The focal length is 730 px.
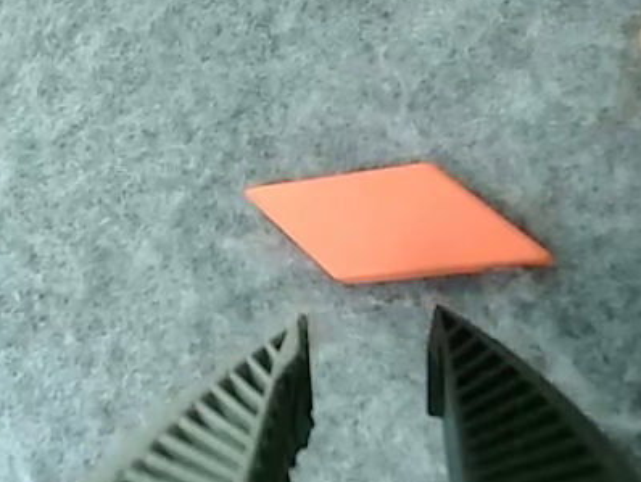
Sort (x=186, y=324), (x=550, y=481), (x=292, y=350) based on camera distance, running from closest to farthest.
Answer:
(x=550, y=481) < (x=292, y=350) < (x=186, y=324)

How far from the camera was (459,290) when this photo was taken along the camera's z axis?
0.154 metres

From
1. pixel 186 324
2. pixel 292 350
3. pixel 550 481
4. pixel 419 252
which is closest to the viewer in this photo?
pixel 550 481

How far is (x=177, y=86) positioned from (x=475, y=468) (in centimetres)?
14.0

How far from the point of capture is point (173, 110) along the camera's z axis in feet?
0.638

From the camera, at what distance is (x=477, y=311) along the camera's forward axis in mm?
152

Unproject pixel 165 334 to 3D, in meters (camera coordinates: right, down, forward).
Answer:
(-0.038, 0.023, 0.182)

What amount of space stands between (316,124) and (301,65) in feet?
0.055

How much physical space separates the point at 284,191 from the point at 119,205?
0.170 feet

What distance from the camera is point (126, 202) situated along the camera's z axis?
0.638ft

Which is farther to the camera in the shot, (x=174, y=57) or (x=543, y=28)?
(x=174, y=57)

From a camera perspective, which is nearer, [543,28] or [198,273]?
[543,28]

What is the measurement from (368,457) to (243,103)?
0.299 feet

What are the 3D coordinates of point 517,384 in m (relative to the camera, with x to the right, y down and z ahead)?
(0.028, 0.021, 0.102)

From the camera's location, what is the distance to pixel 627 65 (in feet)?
0.492

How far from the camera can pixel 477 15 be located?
6.51 inches

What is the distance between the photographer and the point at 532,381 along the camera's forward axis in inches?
3.99

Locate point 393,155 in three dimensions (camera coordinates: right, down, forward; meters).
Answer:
(0.017, -0.020, 0.167)

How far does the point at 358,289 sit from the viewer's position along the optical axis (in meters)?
0.164

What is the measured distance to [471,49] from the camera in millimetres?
164

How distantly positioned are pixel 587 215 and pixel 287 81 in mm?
80

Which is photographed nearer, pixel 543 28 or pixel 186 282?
pixel 543 28

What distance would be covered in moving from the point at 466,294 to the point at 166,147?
0.089m
